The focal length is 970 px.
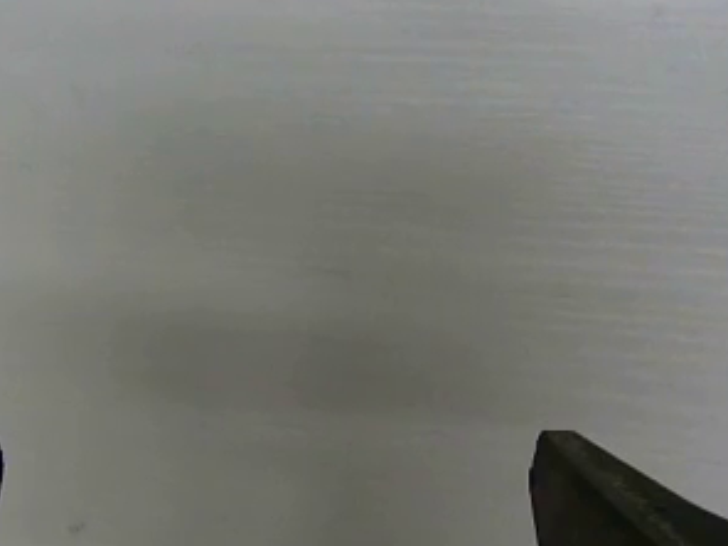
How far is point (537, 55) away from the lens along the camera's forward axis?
225 millimetres

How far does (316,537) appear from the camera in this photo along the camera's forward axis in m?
0.27

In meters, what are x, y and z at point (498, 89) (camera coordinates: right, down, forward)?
(0.030, -0.042, 0.228)

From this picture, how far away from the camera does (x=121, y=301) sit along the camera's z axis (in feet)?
0.83

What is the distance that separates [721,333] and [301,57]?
12.2cm

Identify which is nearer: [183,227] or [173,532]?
[183,227]

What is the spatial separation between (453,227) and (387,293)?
24mm

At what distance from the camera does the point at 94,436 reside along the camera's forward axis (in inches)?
10.56

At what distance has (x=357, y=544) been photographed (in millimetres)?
273

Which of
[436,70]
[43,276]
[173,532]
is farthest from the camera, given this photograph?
[173,532]

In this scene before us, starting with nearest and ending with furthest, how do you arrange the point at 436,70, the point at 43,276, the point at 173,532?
the point at 436,70 < the point at 43,276 < the point at 173,532

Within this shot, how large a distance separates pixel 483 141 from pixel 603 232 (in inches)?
1.44

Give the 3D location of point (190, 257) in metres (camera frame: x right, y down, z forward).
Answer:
(-0.045, -0.004, 0.248)

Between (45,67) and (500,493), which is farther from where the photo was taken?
(500,493)

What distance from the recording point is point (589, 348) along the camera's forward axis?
0.812 ft

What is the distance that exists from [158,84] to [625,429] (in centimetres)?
14.7

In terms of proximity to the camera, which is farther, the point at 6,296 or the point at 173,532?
the point at 173,532

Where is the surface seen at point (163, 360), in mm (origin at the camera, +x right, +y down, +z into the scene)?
(-54, 24, 258)

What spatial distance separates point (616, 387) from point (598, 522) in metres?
0.14

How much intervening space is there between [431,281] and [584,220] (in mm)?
39

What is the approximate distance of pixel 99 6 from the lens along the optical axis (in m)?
0.23

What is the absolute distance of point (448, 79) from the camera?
0.747 ft

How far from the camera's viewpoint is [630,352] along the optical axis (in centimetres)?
24.7
